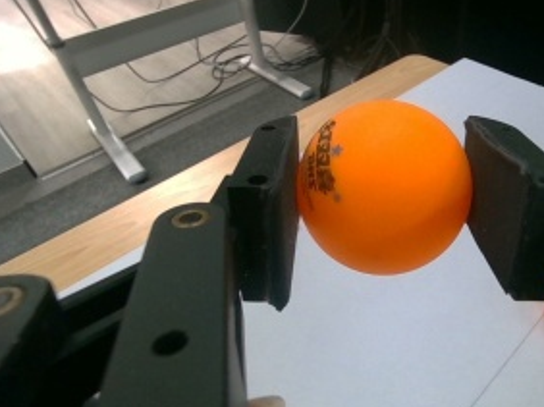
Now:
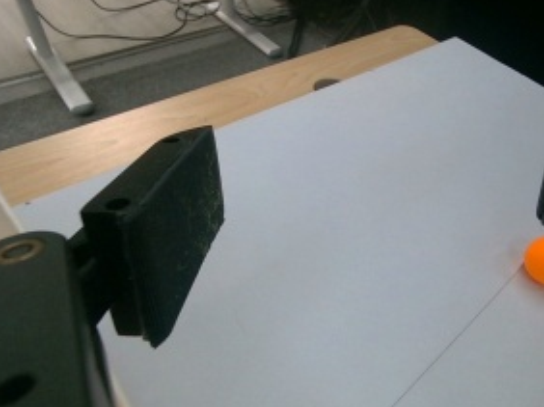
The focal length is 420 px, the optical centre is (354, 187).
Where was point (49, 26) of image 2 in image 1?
[104, 106]
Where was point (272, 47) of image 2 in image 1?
[304, 89]
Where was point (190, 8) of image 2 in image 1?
[224, 66]
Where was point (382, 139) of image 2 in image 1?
hidden
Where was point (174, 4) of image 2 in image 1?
[210, 65]
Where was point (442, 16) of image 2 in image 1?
[464, 28]
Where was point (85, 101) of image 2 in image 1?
[139, 169]
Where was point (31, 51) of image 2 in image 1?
[92, 131]
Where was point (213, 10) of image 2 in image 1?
[245, 64]
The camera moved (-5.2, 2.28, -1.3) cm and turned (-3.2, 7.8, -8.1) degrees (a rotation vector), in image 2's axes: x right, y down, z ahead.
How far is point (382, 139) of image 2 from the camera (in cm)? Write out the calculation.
Same point in image 1: hidden, so can't triangulate
Depth: about 46.0 cm
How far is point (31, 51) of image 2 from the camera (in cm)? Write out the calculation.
Same point in image 1: (92, 131)
Lens distortion: small
Corrected for the turn = (92, 131) rotated by (3.2, -7.8, 8.1) degrees = (15, 55)
Disparity in x = 15 - 31 = -16 px
Pixels from centre = 15 - 354 = -339 px
Depth = (focal length * move right - pixels from centre * move ahead) / disparity = (420 * (-5.2) - (-339) * (-1.3)) / (-16) = (-2184 - 440.7) / (-16) = -2624.7 / (-16) = 164.0 cm
